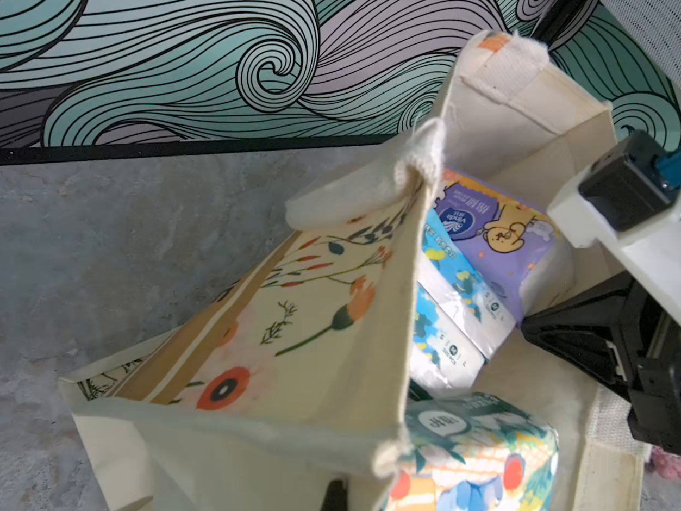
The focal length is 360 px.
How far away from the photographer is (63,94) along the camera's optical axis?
0.422 meters

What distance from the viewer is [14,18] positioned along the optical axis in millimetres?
358

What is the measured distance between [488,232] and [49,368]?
0.381m

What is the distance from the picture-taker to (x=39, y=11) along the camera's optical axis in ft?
1.188

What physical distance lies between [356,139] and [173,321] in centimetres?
43.3

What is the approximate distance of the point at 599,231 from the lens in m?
0.172

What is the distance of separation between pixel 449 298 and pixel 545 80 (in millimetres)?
157

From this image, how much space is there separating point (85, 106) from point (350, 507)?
0.514 metres

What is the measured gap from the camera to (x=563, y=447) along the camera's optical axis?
0.756 ft

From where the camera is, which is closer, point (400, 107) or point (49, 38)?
point (49, 38)

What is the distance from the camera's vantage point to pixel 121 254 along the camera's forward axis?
1.281 feet

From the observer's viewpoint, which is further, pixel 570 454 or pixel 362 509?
pixel 570 454

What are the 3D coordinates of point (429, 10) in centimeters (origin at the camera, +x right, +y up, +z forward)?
(13.1, 33.1, 55.6)

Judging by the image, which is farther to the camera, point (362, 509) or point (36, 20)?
point (36, 20)

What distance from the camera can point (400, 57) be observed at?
598 millimetres

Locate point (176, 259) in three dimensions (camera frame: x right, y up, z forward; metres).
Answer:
(-0.181, -0.006, 0.410)

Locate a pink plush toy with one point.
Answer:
[672, 463]

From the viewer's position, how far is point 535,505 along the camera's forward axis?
19.3 cm
